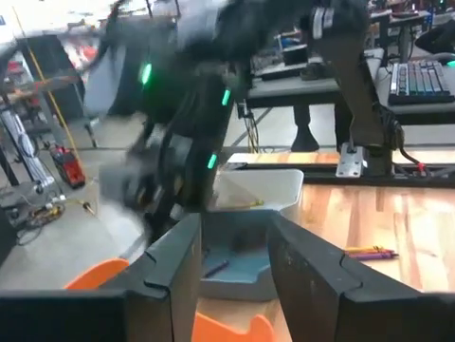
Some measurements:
the orange bin located at [260, 328] offset left or right ... Right by 0.040 metres.
tool tip to the orange bin located at [260, 328] along axis ... 0.129 metres.
